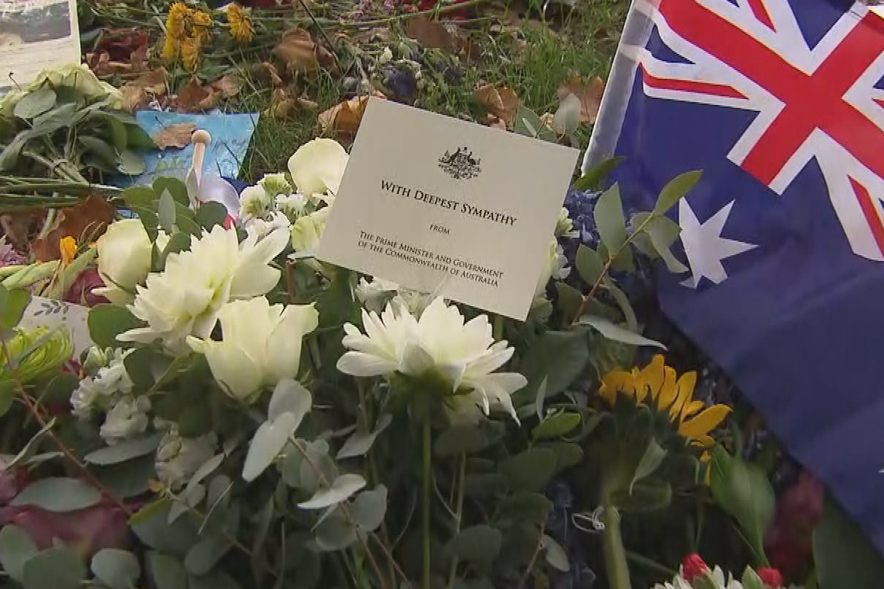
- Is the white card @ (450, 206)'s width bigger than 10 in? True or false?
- false
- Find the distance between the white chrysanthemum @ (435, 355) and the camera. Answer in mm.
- 819 mm
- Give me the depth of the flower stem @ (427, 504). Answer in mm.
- 862 mm
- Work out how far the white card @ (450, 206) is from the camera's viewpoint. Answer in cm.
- 93.4 cm
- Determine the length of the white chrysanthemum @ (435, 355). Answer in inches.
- 4.0 in
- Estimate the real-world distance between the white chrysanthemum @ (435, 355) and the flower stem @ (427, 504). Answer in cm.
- 9.9 cm
